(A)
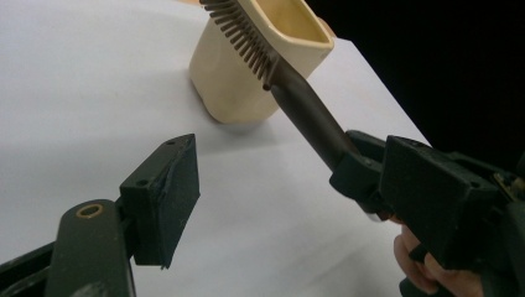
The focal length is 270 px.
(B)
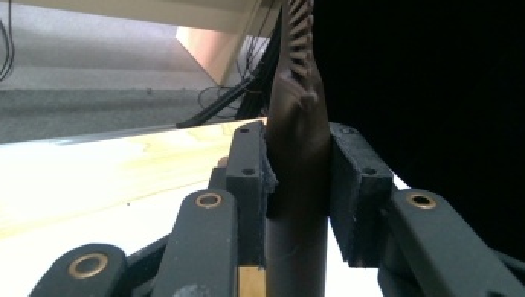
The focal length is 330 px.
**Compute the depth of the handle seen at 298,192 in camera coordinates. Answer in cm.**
9.2

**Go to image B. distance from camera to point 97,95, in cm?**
144.4

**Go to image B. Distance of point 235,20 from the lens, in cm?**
171.1

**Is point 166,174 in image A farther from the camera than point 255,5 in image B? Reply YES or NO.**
NO.

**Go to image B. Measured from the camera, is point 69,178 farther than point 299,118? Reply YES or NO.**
YES.

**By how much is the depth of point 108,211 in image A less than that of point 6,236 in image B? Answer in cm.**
18.2

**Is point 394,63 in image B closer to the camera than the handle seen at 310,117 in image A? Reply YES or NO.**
NO.

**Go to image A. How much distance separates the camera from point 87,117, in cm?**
20.0

